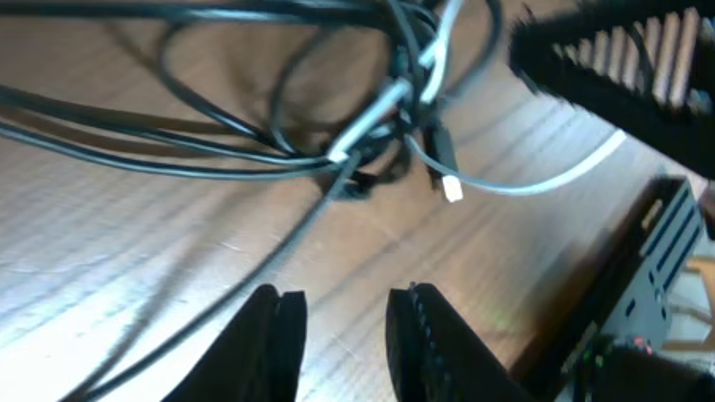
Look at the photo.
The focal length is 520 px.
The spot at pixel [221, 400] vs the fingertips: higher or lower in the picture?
Lower.

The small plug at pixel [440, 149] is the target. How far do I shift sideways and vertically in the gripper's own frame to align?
Right 2.1 inches, down 2.4 inches.

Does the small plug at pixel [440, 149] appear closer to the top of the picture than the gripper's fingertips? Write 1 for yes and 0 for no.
1.

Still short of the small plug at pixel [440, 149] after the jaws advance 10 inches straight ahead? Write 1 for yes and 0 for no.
0

